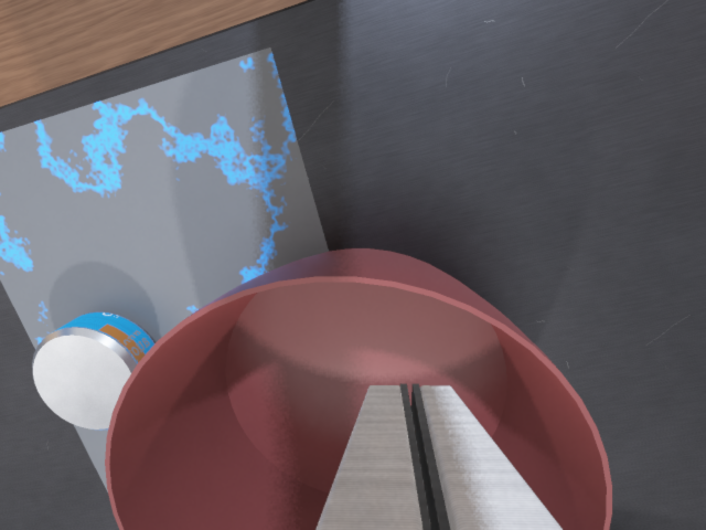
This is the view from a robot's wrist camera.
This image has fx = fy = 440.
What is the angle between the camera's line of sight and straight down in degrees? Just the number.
18
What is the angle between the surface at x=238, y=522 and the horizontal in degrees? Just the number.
80
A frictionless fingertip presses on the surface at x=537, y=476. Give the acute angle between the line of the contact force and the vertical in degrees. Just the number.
80
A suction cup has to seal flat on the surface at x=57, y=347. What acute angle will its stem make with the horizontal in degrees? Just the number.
90
